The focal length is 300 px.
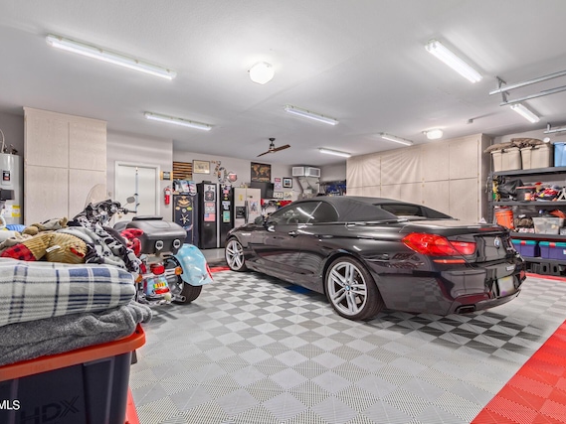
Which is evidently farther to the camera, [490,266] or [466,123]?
[466,123]

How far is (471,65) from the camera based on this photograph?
361 centimetres

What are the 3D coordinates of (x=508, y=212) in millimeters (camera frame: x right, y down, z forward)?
(4456, 19, 6132)

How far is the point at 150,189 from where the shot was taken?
7.03 meters

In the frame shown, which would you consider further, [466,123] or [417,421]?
[466,123]

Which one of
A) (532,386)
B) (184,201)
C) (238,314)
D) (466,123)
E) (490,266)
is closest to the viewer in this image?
(532,386)

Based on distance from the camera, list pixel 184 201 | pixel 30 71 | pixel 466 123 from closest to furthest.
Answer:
pixel 30 71 < pixel 466 123 < pixel 184 201

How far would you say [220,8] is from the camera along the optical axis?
2.55 meters

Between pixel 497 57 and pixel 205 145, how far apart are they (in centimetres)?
626

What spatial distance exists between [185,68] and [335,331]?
11.1 ft

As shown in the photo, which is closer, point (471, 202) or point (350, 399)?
point (350, 399)

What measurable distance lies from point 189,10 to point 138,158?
16.4ft

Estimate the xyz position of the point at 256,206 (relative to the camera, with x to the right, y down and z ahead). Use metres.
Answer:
(-0.87, -0.19, 9.33)

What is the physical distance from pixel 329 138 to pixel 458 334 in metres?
5.47

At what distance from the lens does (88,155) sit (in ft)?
18.0

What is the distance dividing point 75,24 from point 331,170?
9.08 meters

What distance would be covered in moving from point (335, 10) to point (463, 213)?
601 cm

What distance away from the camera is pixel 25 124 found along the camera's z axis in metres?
4.86

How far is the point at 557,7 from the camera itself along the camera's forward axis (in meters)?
2.67

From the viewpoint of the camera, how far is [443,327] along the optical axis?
257 cm

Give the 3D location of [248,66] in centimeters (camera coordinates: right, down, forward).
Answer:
(-43, -176, 356)

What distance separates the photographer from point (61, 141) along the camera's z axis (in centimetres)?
520

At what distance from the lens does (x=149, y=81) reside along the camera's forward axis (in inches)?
156
